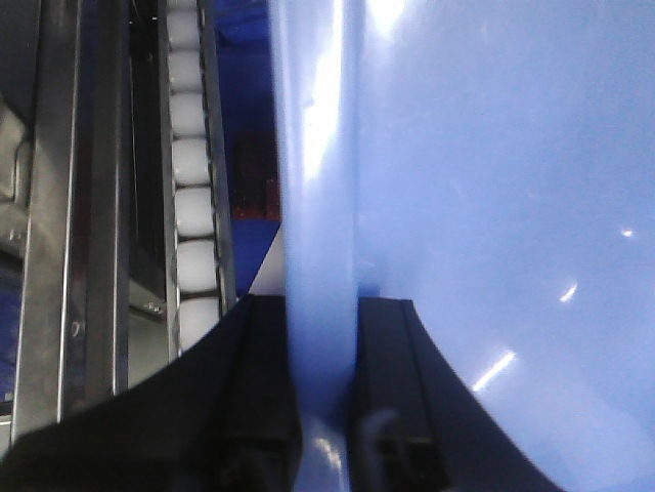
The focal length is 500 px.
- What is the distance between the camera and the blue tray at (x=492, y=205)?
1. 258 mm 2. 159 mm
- 2
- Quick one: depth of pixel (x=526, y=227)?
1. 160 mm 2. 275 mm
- 1
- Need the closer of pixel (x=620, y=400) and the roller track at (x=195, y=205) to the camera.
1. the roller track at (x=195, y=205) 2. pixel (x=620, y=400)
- 2
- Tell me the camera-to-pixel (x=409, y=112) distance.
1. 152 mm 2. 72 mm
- 1
